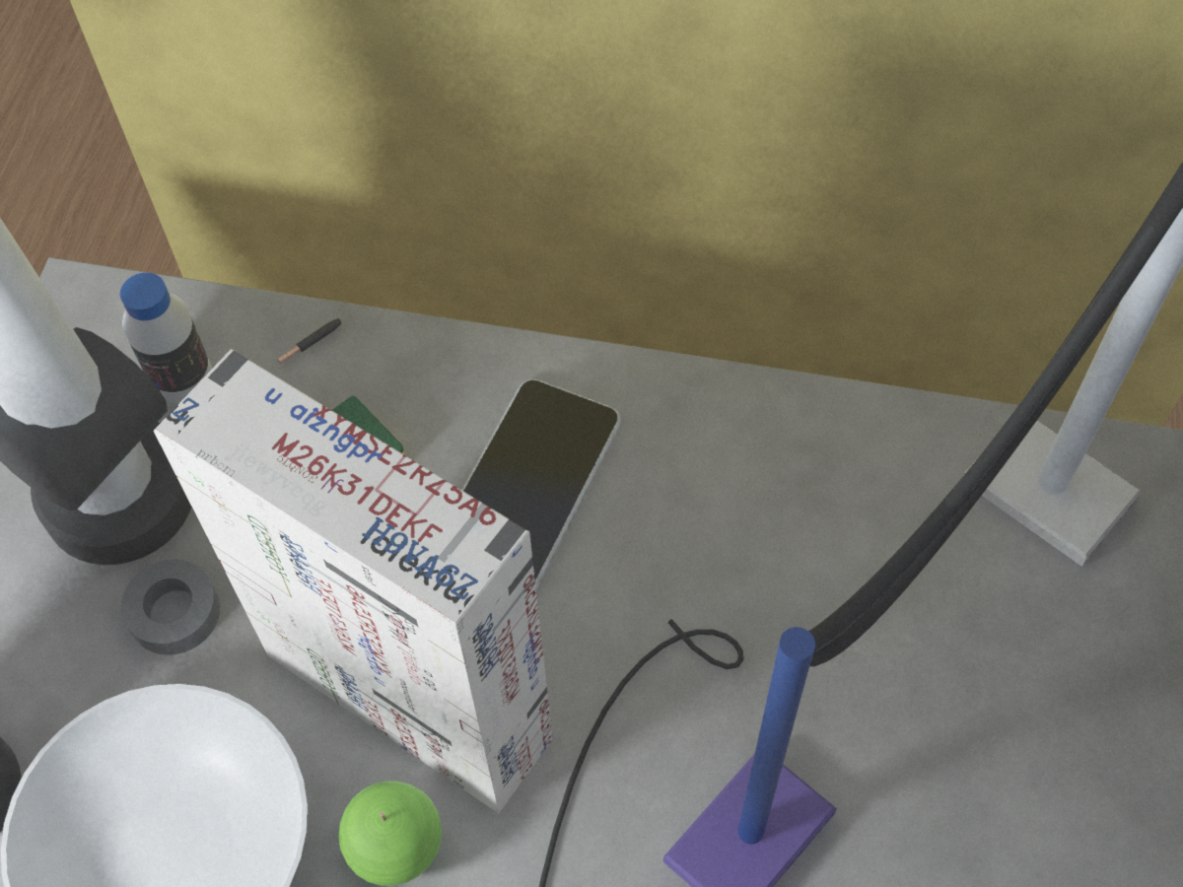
The bottle at (x=163, y=336): how much farther than the box at (x=370, y=575)?
316 mm
Who is nearer to the camera, the plug at (x=312, y=339) or the surface at (x=1129, y=293)?
the surface at (x=1129, y=293)
I need to know: is the surface at (x=833, y=325) nearer the camera than the surface at (x=1127, y=162) is? Write 1 for yes and 0 for no.
0
What depth would a depth sensor at the camera report for the phone at (x=543, y=462)?
1075 mm
Could you estimate how far the surface at (x=1138, y=415) is from the camera?
1369 mm
distance from camera to the surface at (x=1175, y=876)?
935 mm
